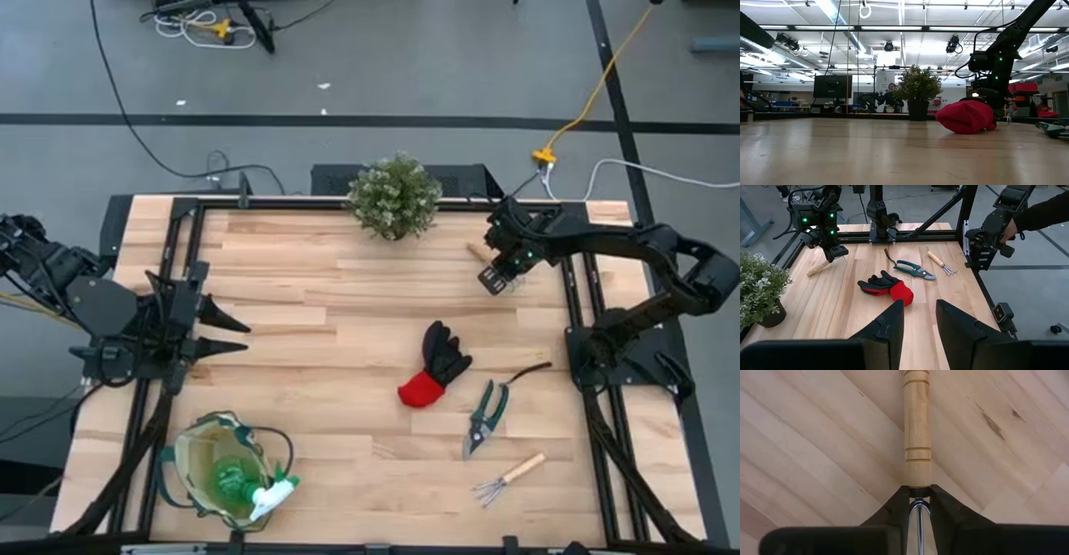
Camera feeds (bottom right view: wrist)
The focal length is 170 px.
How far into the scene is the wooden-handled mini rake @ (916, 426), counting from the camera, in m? Around 0.105 m.
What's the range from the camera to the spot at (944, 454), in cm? Maybe 12.9 cm.
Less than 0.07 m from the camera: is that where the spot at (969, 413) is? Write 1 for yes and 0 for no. 0
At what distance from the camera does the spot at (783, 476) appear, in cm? The depth is 12.2 cm.
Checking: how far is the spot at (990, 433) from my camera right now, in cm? Close to 13.0 cm.
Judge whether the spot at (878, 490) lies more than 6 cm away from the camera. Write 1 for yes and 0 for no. 1
